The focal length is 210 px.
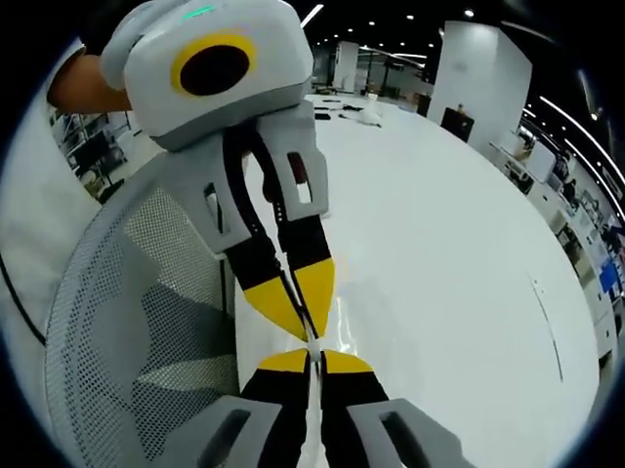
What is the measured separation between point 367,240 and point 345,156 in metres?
0.286

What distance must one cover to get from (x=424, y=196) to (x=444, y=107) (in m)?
2.574

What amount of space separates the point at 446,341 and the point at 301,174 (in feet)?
0.847

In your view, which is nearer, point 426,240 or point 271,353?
point 271,353

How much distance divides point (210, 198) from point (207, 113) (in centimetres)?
4.4

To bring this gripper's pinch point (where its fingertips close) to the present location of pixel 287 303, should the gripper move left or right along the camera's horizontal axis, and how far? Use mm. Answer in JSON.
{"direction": "left", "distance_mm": 24}

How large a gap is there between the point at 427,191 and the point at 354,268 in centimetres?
30.6

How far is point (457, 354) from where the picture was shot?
0.625 ft

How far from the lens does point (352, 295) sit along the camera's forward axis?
0.243 meters

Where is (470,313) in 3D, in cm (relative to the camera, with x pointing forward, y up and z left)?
(22.8, -9.5, -23.0)

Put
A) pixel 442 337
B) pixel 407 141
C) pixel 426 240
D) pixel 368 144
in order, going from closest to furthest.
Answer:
pixel 442 337 → pixel 426 240 → pixel 368 144 → pixel 407 141

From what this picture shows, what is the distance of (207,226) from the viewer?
0.091 m

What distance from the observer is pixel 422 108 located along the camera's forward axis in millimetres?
2208

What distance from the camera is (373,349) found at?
201 mm

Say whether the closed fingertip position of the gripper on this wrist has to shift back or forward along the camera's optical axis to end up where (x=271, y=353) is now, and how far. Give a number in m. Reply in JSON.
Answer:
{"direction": "forward", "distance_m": 0.065}

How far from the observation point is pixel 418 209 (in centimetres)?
36.8

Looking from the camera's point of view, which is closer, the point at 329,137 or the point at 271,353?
the point at 271,353

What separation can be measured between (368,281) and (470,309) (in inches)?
6.71

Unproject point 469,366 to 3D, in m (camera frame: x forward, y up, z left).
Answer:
(0.178, -0.153, -0.203)

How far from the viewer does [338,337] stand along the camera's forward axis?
20.9cm

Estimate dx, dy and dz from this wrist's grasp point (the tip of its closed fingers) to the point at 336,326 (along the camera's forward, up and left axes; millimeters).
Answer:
(90, -30, -15)

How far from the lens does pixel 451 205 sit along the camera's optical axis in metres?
0.396

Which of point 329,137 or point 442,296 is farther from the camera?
point 329,137

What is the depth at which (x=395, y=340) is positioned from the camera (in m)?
0.207

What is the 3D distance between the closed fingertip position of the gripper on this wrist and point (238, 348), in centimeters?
12.2

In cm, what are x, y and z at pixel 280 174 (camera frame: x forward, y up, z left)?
(8.8, 3.4, 1.5)

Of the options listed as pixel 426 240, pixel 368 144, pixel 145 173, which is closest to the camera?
pixel 145 173
